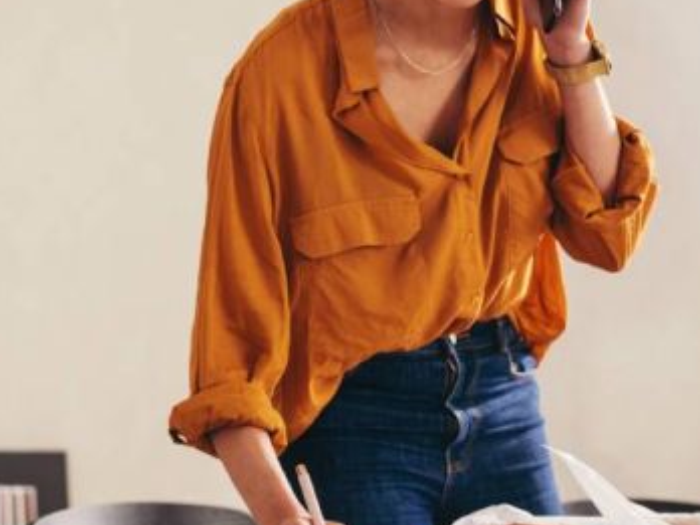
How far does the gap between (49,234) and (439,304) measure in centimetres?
203

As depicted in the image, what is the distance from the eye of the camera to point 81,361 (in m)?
3.82

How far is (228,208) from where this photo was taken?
1.86m

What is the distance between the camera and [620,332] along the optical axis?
15.2ft

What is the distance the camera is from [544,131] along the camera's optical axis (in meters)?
1.95

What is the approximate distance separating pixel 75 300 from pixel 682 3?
1.94 metres

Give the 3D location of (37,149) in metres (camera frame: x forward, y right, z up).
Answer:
(3.77, -0.66, 0.24)

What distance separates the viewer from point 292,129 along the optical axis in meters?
1.89

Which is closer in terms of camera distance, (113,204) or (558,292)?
(558,292)

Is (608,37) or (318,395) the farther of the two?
(608,37)

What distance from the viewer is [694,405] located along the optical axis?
15.7ft

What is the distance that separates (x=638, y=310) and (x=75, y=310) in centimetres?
160

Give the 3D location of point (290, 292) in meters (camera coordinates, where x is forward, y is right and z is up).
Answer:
(1.93, -0.06, -0.03)

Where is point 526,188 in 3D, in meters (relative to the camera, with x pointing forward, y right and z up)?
(1.95, 0.19, 0.08)

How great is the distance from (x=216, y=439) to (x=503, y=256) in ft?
1.31

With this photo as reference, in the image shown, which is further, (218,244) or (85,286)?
(85,286)

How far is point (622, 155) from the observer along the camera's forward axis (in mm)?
1955

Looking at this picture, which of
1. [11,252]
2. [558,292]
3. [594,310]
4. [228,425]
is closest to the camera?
[228,425]

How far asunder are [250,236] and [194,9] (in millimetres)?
2197

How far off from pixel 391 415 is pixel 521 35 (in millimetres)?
454

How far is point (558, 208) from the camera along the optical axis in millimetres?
1980

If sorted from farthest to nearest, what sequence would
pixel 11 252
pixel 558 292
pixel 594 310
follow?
1. pixel 594 310
2. pixel 11 252
3. pixel 558 292

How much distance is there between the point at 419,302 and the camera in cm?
188
